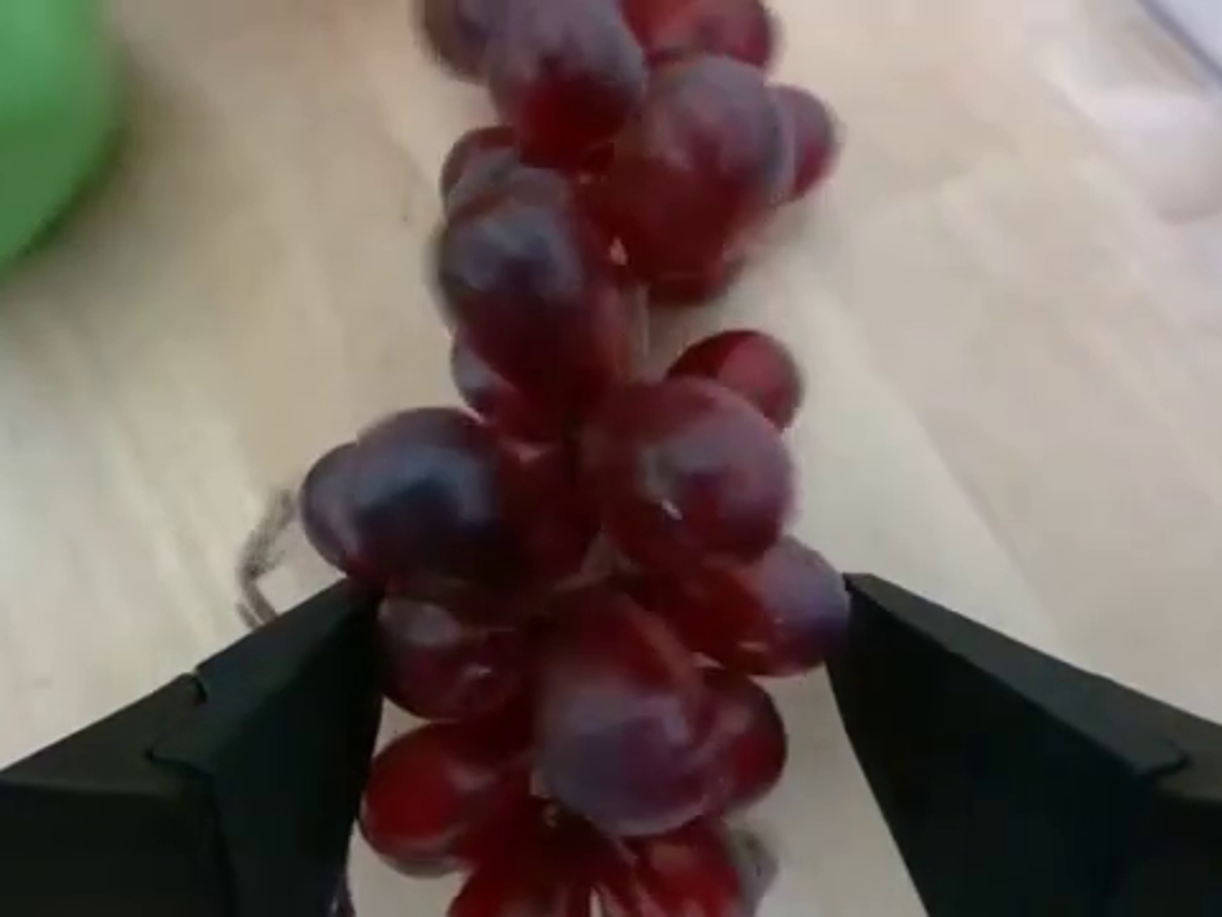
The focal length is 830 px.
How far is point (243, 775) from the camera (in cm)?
6.5
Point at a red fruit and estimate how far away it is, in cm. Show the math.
Location: (742, 357)
Opposite edges: (693, 343), (803, 395)
Apparent size = √((803 - 693)² + (395 - 343)²) = 122 px
Physical size ≈ 1.7 cm
Distance from the camera = focal length × physical size / apparent size = 830 × 1.7 / 122 = 11.6 cm
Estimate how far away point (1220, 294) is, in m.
0.121
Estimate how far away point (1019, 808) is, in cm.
7.0
